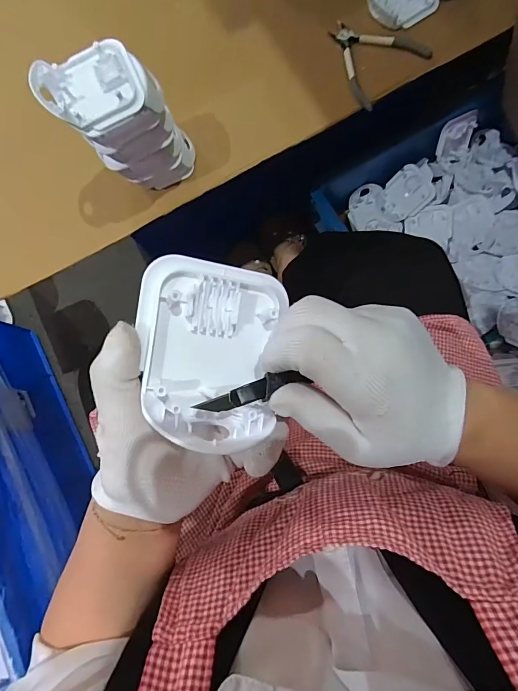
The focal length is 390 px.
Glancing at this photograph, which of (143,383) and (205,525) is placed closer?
(143,383)

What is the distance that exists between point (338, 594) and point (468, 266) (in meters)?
0.718

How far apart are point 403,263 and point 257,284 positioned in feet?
1.242

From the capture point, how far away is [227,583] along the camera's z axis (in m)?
0.254

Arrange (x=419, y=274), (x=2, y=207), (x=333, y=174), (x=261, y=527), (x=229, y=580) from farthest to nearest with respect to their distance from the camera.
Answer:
(x=333, y=174) > (x=2, y=207) > (x=419, y=274) > (x=261, y=527) > (x=229, y=580)

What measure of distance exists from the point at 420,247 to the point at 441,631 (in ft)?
1.448

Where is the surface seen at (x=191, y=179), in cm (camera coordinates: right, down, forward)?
(-9.9, -24.3, 56.9)

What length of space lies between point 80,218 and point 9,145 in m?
0.167

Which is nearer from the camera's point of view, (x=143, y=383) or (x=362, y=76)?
(x=143, y=383)

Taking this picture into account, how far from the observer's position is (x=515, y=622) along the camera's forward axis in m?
0.186

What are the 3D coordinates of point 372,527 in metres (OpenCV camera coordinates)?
(0.068, 0.109, 0.232)

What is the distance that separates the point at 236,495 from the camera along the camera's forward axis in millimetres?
418

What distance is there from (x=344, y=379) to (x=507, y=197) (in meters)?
0.761

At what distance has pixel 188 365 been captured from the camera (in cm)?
22.5

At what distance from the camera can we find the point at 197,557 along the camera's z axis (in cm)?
29.4

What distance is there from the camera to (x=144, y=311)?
0.214 m

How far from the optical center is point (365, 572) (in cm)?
23.8

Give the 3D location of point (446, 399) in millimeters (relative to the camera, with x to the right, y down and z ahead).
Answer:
(104, 29, 214)

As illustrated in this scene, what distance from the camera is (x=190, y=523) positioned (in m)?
0.435

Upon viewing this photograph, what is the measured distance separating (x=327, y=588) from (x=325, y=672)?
50 millimetres

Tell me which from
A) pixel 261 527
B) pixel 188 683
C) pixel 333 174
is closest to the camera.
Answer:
pixel 188 683

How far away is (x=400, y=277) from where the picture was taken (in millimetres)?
552

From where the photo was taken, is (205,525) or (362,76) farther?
(362,76)
